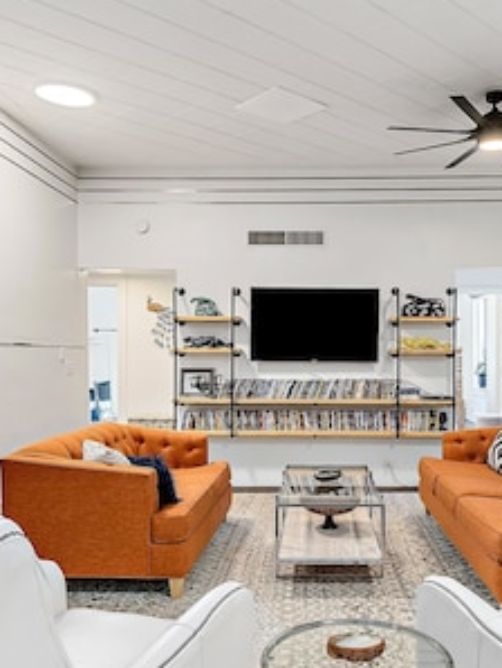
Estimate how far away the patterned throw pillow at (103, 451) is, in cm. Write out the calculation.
Opposite edges: (81, 455), (131, 463)
Real size ≈ 29.4 cm
Apparent size = √((131 − 81)² + (463 − 455)²) = 51 px
Focal length ≈ 650 px
Depth = focal length × real size ÷ apparent size = 650 × 29.4 ÷ 51 = 374.7 cm
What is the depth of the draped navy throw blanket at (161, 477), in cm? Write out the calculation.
Opposite edges: (143, 455), (175, 505)
Real size ≈ 33.9 cm
Apparent size = √((175 − 143)² + (505 − 455)²) = 59 px
Depth = focal length × real size ÷ apparent size = 650 × 33.9 ÷ 59 = 373.5 cm
